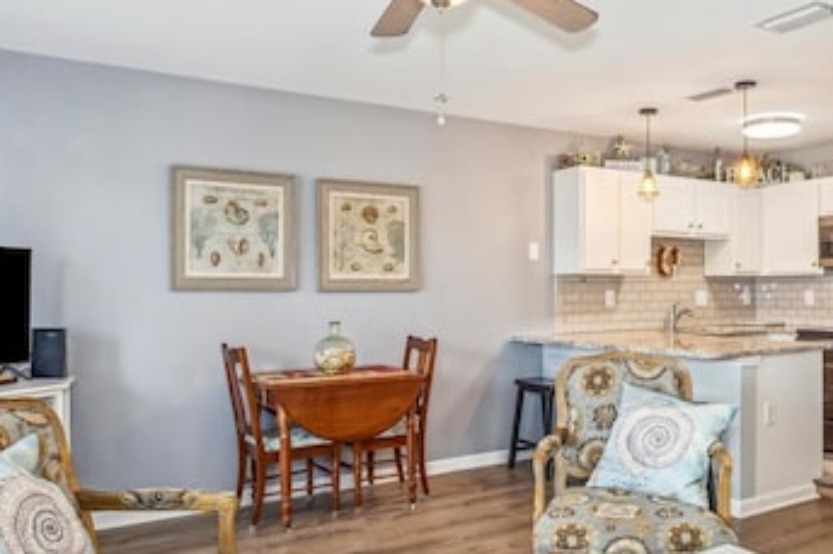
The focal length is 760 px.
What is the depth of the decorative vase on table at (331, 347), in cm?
415.2
